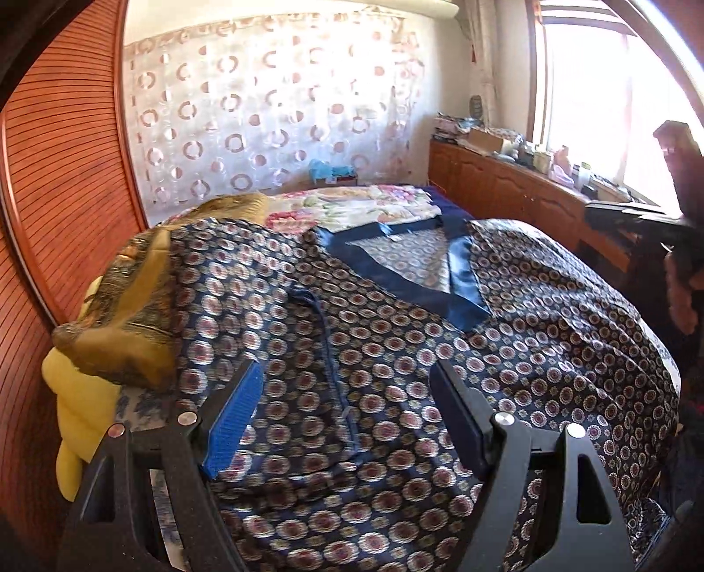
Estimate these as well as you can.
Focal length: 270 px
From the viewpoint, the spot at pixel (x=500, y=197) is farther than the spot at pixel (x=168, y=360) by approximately 1312 millimetres.
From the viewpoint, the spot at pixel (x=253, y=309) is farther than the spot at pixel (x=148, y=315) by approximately 63 millimetres.
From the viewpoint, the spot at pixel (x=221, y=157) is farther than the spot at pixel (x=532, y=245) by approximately 1249 millimetres.
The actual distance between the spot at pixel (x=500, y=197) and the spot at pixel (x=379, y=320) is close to 1690 millimetres.
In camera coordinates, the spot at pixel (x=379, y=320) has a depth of 254 millimetres.
